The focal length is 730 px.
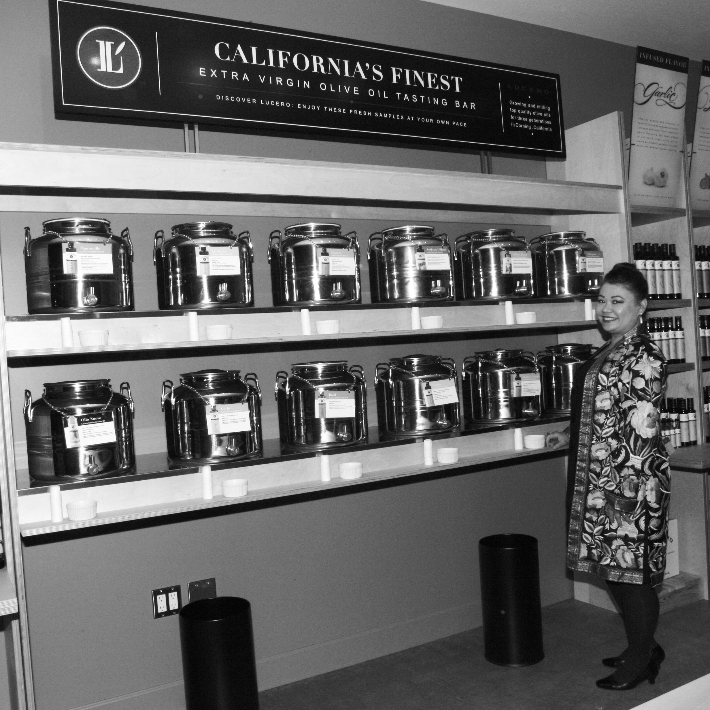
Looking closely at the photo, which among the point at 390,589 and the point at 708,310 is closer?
the point at 390,589

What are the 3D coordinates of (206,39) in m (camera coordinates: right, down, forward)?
(-0.53, -1.13, 2.62)

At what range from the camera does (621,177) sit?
3508 millimetres

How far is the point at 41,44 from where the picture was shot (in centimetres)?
264

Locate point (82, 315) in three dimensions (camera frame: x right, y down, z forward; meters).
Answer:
(-0.90, -0.13, 2.40)

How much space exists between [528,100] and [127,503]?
2.45 meters

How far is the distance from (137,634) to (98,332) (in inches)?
46.7

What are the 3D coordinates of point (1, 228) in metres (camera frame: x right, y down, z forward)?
(-1.23, -0.44, 2.54)

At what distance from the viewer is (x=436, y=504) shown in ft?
11.2

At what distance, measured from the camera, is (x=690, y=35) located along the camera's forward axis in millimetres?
4285

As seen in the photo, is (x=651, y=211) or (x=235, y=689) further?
(x=651, y=211)

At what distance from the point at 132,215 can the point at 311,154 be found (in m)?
0.84

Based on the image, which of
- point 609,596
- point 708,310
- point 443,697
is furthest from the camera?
point 708,310

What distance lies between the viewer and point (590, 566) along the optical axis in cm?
272

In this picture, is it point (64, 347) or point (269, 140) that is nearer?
point (64, 347)

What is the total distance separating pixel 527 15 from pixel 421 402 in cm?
224

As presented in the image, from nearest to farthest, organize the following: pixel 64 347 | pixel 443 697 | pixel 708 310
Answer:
pixel 64 347 → pixel 443 697 → pixel 708 310

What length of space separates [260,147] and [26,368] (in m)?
1.28

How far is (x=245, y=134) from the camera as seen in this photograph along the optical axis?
3033 mm

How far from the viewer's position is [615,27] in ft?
13.3

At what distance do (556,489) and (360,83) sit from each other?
222 cm

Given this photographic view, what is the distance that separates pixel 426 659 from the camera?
3.17 m

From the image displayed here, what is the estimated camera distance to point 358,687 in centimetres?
294
